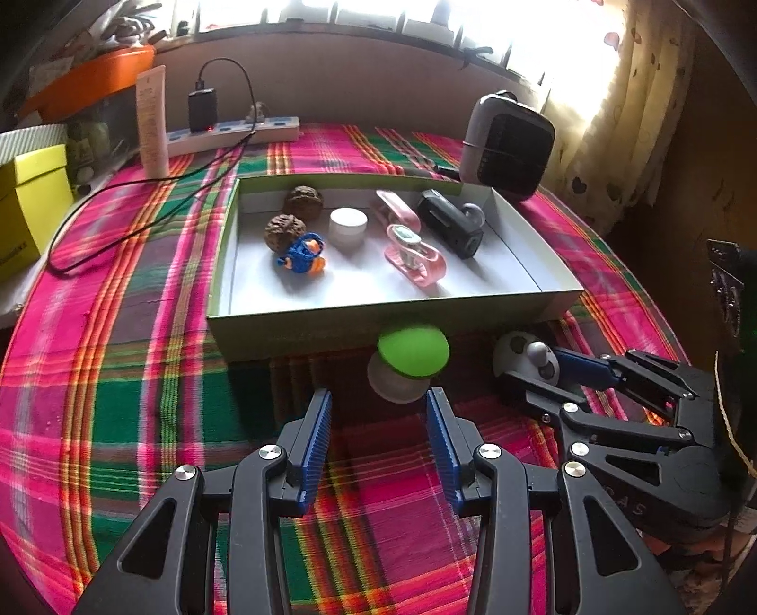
Input: Is it false that the power strip @ column 274, row 129 is closer to the camera than the green-capped mushroom toy @ column 411, row 355?
Output: Yes.
Input: Would tapping the box @ column 250, row 302 from the right move it closer to the middle of the image?
Output: No.
Input: A vertical line starts at the photo's centre and slides sideways. To cross the box @ column 250, row 302 before reaching a side edge, which way should it slide, left or right?
Output: Left.
Input: In the horizontal range covered by the power strip @ column 274, row 129 and the green-capped mushroom toy @ column 411, row 355, is the green-capped mushroom toy @ column 411, row 355 at the left or right end?
Output: Right.
Input: Is `depth(the green-capped mushroom toy @ column 411, row 355) - depth(the power strip @ column 274, row 129)` positive or negative?
Output: Negative.
Input: Which of the green-capped mushroom toy @ column 411, row 355 or the power strip @ column 274, row 129 would a wiper moving upward from the image's bottom border reach sooner?
Output: The green-capped mushroom toy.
